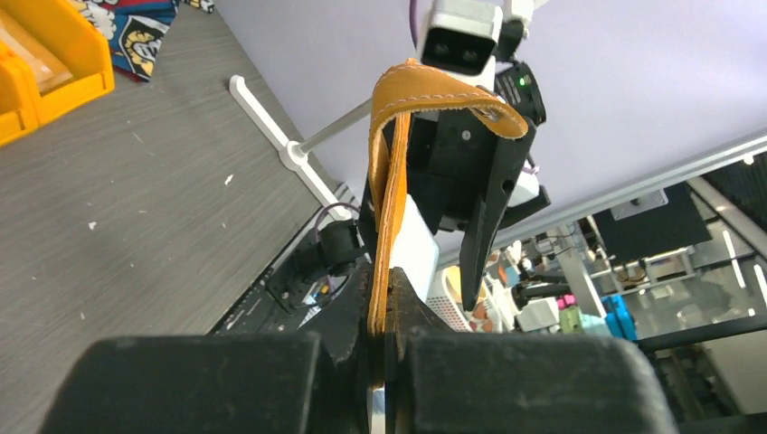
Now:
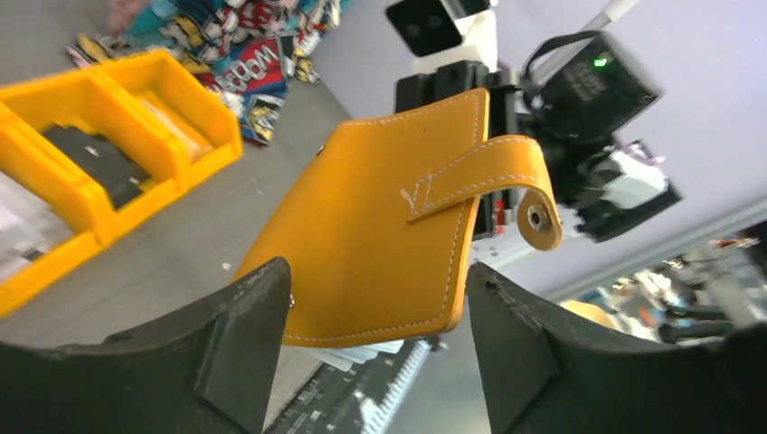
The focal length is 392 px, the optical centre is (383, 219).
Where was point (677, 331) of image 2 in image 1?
[528, 291]
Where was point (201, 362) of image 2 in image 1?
on the gripper
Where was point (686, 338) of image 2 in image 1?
[534, 297]
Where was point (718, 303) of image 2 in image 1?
[562, 269]
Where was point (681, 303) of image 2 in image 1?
[534, 268]
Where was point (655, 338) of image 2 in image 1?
[509, 297]
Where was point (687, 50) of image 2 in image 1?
[576, 52]
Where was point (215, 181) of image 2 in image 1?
[77, 118]
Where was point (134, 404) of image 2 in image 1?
on the gripper
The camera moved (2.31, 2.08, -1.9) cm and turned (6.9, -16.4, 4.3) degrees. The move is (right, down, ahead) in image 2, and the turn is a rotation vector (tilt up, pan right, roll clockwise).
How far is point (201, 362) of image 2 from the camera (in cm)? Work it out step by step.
Match in image 1: it moves with the camera, so can't triangulate
Depth ~ 7.7 cm
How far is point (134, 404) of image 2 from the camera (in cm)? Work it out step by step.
Match in image 1: it moves with the camera, so can't triangulate
Depth ~ 5.7 cm
